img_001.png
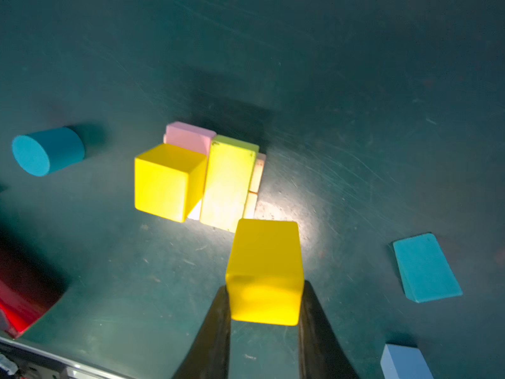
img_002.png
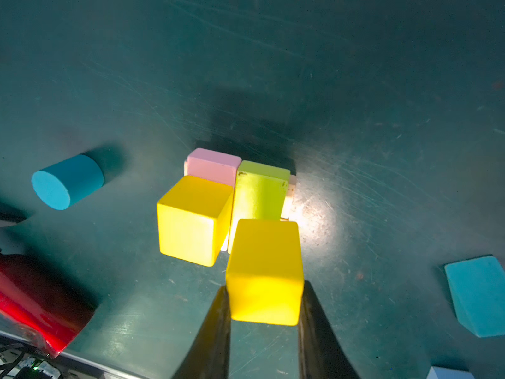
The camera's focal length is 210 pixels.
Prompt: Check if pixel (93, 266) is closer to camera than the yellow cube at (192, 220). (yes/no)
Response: no

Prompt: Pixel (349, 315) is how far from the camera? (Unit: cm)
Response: Its depth is about 19.5 centimeters.

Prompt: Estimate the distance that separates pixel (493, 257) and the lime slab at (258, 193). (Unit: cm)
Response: About 16.3 centimeters.

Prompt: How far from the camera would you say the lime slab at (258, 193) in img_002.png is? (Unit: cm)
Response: Close to 12.2 centimeters.

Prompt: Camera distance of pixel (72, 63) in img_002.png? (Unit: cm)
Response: 14.1 centimeters from the camera.

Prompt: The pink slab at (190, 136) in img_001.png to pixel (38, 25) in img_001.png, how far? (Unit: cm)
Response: 14.0 centimeters

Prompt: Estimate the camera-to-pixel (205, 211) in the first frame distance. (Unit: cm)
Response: That's 15.3 centimeters.

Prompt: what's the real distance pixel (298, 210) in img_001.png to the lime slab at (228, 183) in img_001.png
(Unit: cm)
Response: Close to 6.7 centimeters.

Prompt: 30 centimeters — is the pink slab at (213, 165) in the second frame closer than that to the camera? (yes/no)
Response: yes

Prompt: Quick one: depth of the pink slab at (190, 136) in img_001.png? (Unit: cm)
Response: The camera is 13.4 centimeters from the pink slab at (190, 136) in img_001.png.

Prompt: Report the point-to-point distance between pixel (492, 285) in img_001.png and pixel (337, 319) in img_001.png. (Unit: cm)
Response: approx 12.8 centimeters

